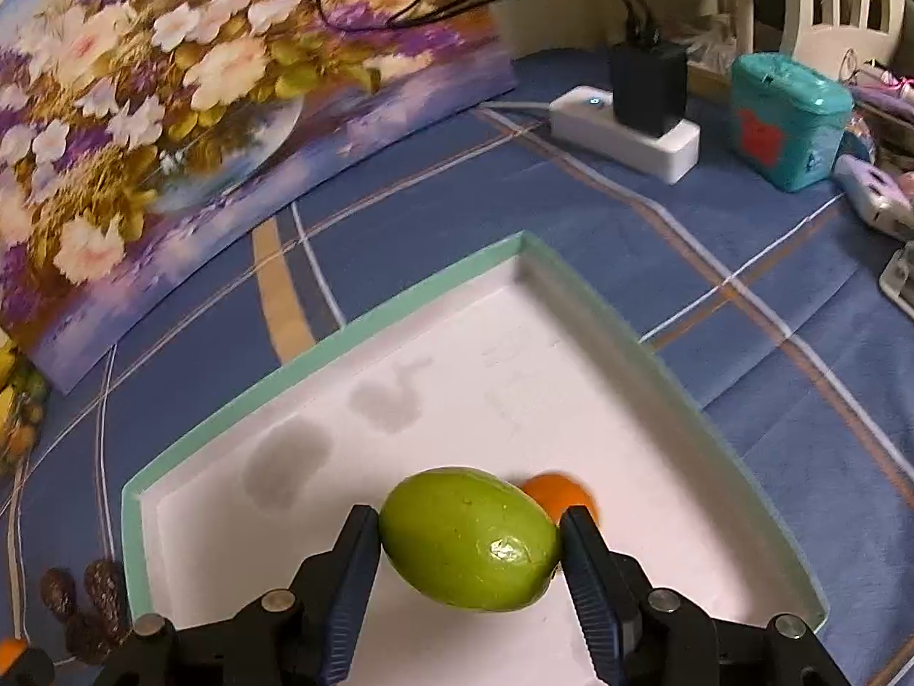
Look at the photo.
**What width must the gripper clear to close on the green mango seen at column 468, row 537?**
Approximately 48 mm.

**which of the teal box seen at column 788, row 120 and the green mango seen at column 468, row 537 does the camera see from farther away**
The teal box is further away.

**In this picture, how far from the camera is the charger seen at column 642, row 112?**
Approximately 234 mm.

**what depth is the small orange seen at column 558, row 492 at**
Close to 156 mm.

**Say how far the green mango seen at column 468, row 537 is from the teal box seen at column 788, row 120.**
Around 313 mm.

